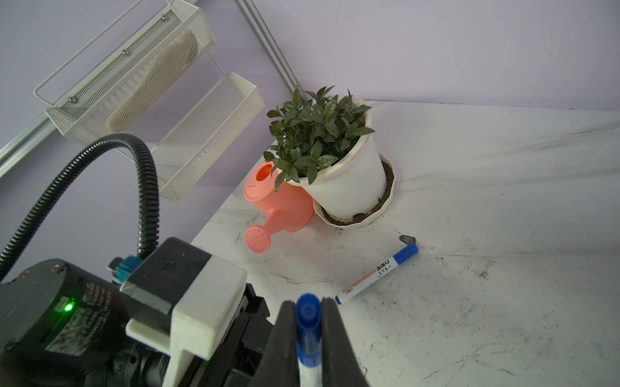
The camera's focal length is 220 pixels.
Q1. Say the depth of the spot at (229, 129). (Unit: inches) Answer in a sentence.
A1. Looking through the camera, the spot at (229, 129) is about 20.6 inches away.

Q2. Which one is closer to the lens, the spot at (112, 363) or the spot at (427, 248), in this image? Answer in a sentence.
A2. Checking the spot at (112, 363) against the spot at (427, 248), the one with less depth is the spot at (112, 363).

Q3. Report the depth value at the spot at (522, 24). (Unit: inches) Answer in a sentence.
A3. Looking through the camera, the spot at (522, 24) is about 10.9 inches away.

